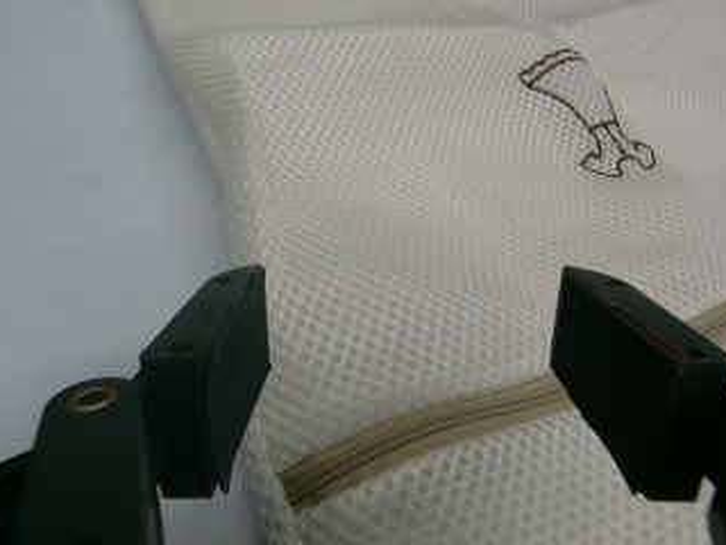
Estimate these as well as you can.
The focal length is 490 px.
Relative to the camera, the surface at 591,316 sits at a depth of 8.8 cm.
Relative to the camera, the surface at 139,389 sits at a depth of 6.7 cm.
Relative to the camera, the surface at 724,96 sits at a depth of 28.4 cm.
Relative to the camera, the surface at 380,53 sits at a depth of 23.2 cm.
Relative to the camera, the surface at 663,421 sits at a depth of 7.0 cm.
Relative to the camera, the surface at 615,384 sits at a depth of 8.2 cm.
